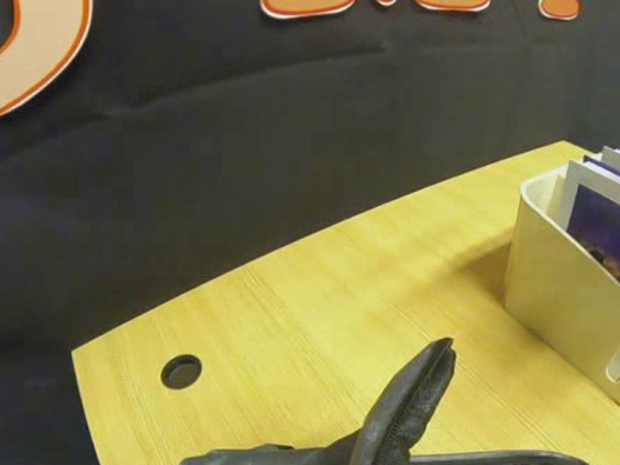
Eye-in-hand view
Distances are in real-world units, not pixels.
the spot at (430, 123) → the spot at (391, 215) length = 20.0 centimeters.
the spot at (61, 284) → the spot at (506, 420) length = 59.0 centimeters.
the spot at (100, 363) → the spot at (528, 54) length = 93.5 centimeters.
lens-to-spot at (100, 363) distance = 56.2 centimeters.
depth reading for the spot at (40, 395) = 56.8 centimeters.
